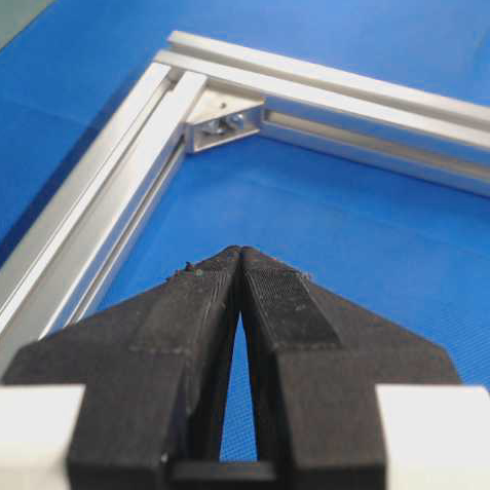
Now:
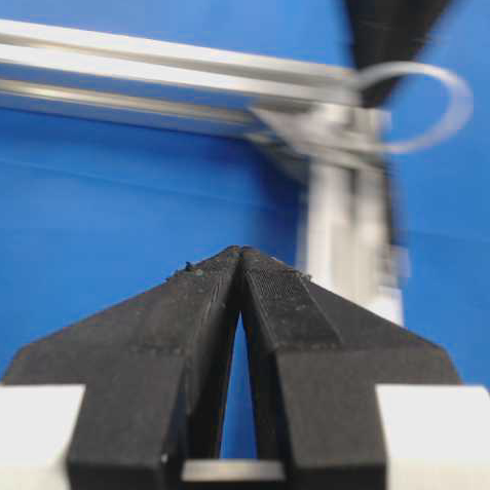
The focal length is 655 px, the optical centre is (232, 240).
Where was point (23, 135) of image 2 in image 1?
[400, 198]
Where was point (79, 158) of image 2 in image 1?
[456, 230]
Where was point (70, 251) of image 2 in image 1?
[458, 326]
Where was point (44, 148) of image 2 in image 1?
[421, 214]
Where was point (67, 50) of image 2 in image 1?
[458, 122]
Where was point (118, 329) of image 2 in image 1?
on the gripper
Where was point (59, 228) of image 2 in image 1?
[444, 300]
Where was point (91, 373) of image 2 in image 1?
on the gripper
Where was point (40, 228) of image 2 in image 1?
[427, 297]
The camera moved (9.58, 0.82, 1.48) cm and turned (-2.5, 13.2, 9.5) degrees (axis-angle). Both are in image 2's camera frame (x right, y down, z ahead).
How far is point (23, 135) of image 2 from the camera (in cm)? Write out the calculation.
In image 1: (400, 198)
Lens distortion: small
With the camera's turn undone = (400, 198) rotated by (2.5, -13.2, -9.5) degrees = (235, 157)
Shift in x = 235 - 23 = 212 px
Pixels from centre = 235 - 232 = 3 px
Depth = (focal length * move right - pixels from centre * move ahead) / shift = (655 * 9.58 - 3 * 1.48) / 212 = (6274.9 - 4.44) / 212 = 6270.46 / 212 = 29.6 cm
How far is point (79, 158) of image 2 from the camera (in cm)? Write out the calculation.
In image 1: (456, 230)
Lens distortion: small
With the camera's turn undone = (456, 230) rotated by (2.5, -13.2, -9.5) degrees = (291, 180)
Shift in x = 291 - 79 = 212 px
Pixels from centre = 291 - 232 = 59 px
Depth = (focal length * move right - pixels from centre * move ahead) / shift = (655 * 9.58 - 59 * 1.48) / 212 = (6274.9 - 87.32) / 212 = 6187.58 / 212 = 29.2 cm
